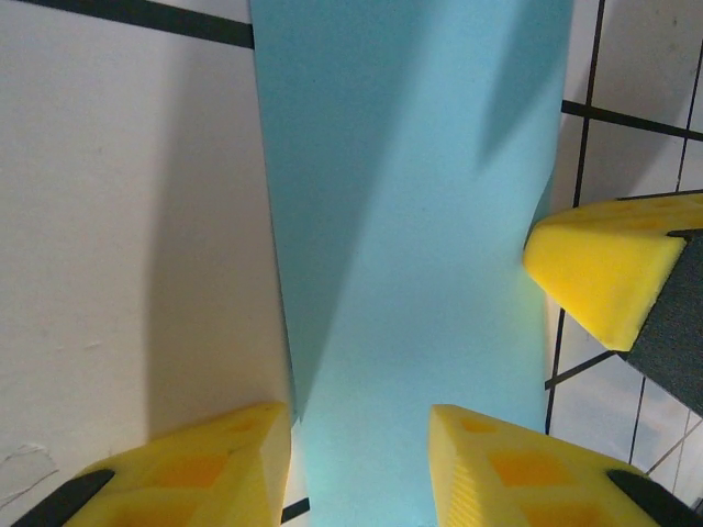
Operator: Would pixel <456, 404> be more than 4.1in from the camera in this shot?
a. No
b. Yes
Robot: b
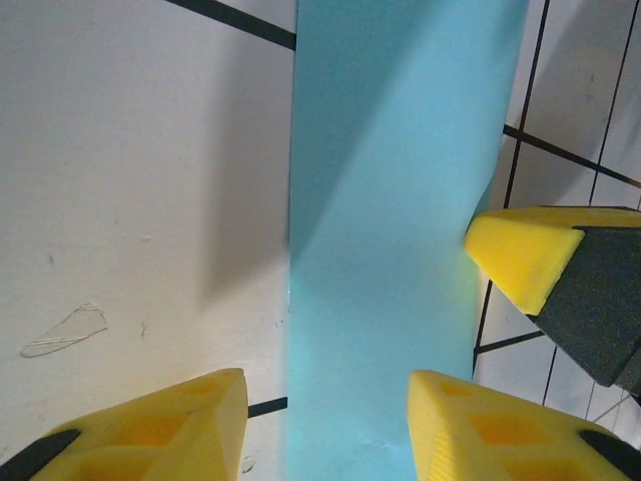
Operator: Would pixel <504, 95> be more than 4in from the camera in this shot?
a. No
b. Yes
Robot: b
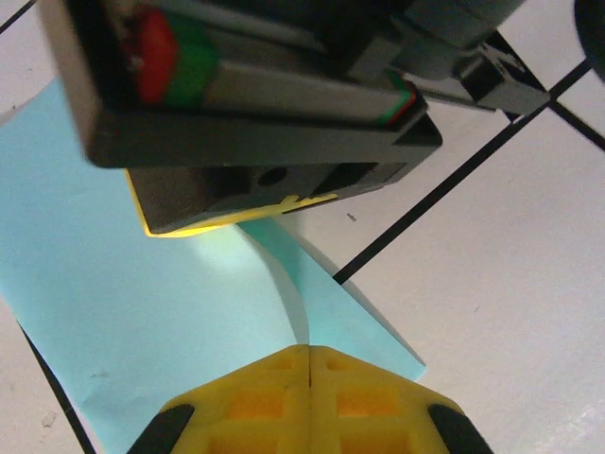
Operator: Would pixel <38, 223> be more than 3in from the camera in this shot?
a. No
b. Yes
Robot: b
